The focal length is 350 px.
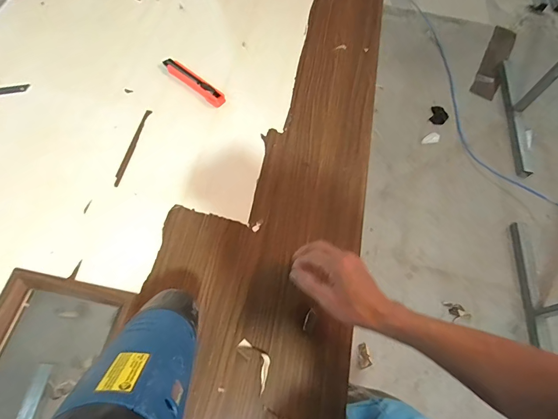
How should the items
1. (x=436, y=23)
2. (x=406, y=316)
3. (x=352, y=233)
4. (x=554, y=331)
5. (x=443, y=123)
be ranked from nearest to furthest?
(x=406, y=316) → (x=352, y=233) → (x=554, y=331) → (x=443, y=123) → (x=436, y=23)

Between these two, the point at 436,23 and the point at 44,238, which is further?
the point at 436,23

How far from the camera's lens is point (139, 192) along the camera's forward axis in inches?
23.28

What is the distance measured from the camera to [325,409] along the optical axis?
0.471 metres

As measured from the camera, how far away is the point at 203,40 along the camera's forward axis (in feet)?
2.547

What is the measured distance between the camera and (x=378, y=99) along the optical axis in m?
1.889

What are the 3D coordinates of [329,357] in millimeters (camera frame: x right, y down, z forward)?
(72, 211, 497)

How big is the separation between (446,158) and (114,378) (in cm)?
189.4

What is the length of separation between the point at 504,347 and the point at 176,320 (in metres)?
0.336

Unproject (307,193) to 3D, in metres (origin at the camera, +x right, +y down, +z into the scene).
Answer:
(0.051, -0.028, 0.621)

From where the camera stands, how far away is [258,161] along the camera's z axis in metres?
0.641

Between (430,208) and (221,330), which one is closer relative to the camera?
(221,330)

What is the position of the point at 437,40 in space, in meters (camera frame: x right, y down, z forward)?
(1.059, -1.126, 2.322)

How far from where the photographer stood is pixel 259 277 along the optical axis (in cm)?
54.2

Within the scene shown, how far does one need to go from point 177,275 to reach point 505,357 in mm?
429

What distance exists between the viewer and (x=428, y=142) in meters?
1.838

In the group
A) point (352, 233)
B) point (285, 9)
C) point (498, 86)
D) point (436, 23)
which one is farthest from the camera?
point (436, 23)

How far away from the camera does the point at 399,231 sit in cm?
158.9

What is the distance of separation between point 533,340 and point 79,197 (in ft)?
5.614

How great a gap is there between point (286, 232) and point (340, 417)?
0.909ft

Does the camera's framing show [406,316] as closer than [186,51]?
Yes

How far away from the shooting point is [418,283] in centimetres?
150.0

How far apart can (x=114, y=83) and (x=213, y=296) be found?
480mm
